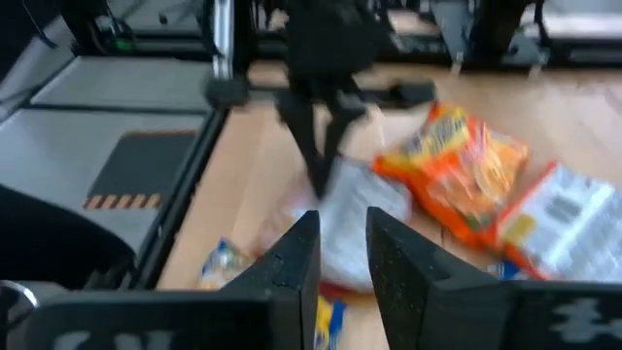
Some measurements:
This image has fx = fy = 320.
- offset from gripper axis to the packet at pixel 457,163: 12.0 cm right, 3.3 cm down
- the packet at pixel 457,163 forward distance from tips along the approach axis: 16.9 cm
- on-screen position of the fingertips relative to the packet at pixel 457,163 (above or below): below
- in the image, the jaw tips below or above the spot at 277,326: above
